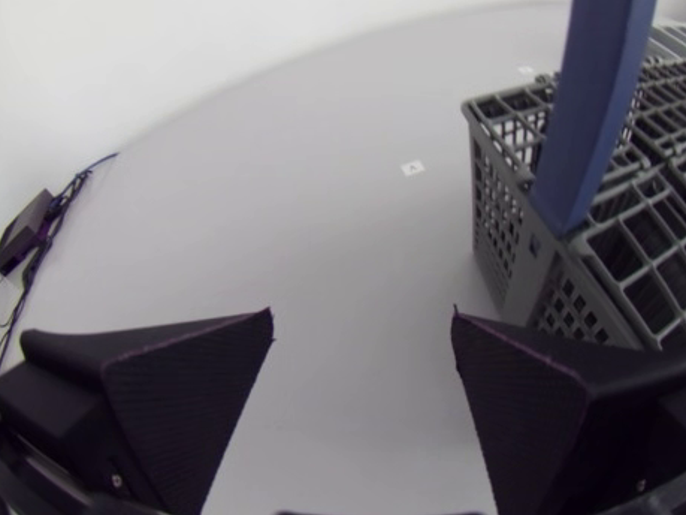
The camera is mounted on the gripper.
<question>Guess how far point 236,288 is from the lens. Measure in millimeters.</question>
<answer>273 millimeters</answer>
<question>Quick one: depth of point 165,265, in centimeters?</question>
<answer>31.7 centimeters</answer>
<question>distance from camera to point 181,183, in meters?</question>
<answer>0.396 meters</answer>
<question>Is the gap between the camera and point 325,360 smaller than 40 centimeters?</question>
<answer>yes</answer>
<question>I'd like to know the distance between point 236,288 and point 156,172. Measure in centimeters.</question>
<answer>29.6 centimeters</answer>
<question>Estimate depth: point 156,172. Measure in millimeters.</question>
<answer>442 millimeters</answer>
